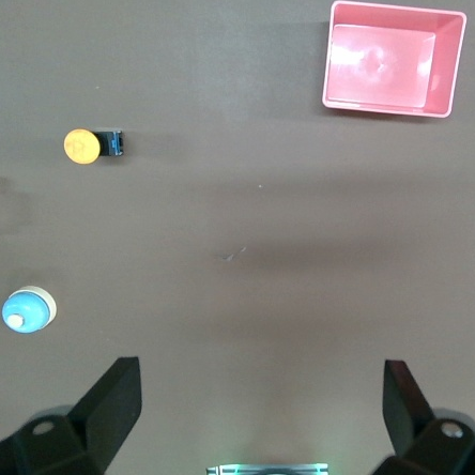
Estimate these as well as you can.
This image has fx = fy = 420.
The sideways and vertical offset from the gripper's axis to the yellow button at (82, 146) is 22 cm to the left and 11 cm up.
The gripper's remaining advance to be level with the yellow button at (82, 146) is 32 cm.
